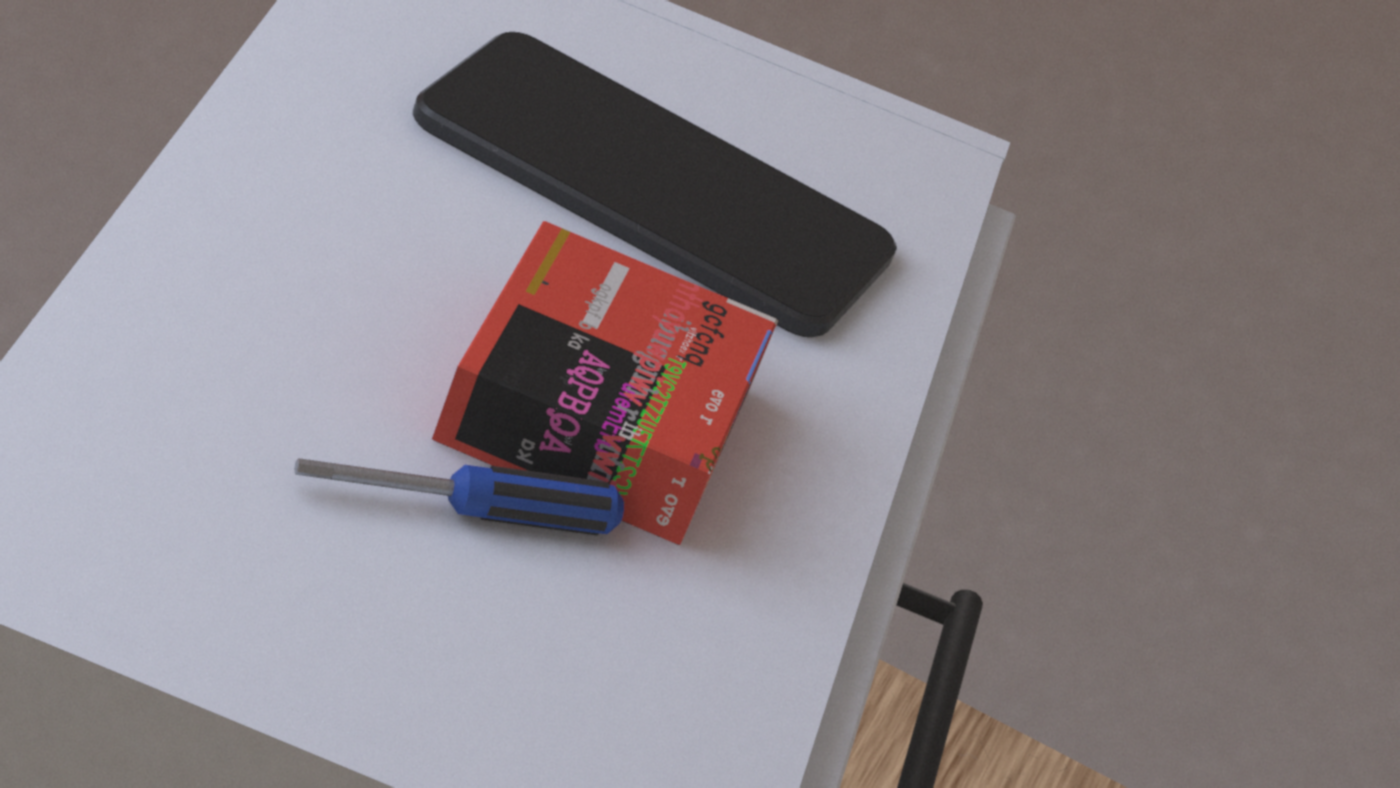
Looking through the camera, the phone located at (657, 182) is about 1127 millimeters away.
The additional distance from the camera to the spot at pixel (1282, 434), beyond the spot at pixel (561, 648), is 2692 millimeters.
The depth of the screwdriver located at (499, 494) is 964 millimeters.
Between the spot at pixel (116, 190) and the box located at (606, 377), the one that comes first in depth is the box located at (606, 377).
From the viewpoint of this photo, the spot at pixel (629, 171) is 1127 millimeters away.
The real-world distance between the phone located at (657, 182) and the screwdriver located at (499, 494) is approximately 193 millimeters.
